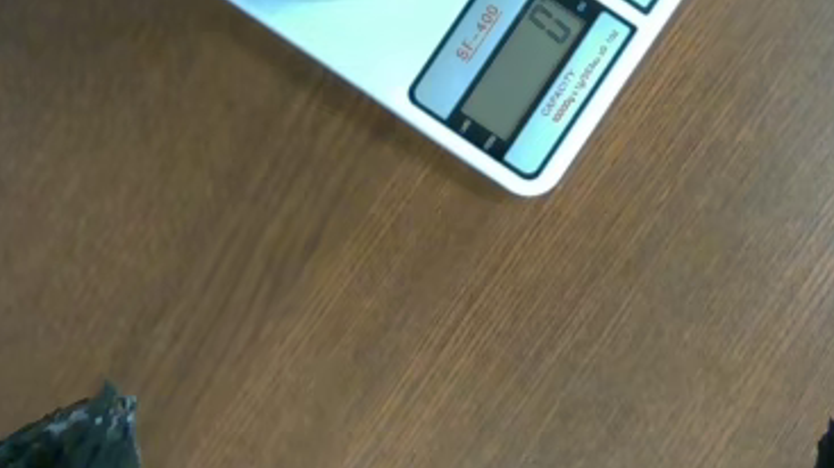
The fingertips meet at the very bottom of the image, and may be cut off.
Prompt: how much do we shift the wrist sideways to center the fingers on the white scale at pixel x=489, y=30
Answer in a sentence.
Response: The horizontal offset in the image from the tool tip to the white scale is 1 millimetre to the right.

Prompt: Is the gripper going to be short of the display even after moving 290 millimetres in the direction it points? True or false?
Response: False.

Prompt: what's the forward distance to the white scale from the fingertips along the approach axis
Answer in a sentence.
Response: Counting only the direction the gripper points, the white scale is ahead of the jaw tips by 193 millimetres.

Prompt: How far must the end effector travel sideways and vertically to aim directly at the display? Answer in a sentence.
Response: In the plane perpendicular to the gripper's axis, the tool must move to align with the display by 21 millimetres to the right and 4 millimetres up.

